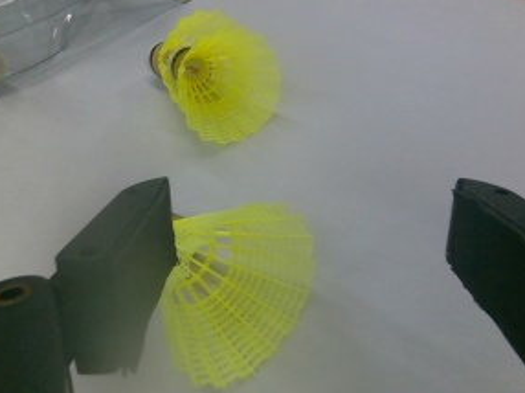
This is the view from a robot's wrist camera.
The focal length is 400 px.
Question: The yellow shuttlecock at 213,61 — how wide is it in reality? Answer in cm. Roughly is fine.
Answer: 6 centimetres

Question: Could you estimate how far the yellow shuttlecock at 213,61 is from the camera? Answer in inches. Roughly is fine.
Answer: 10 inches

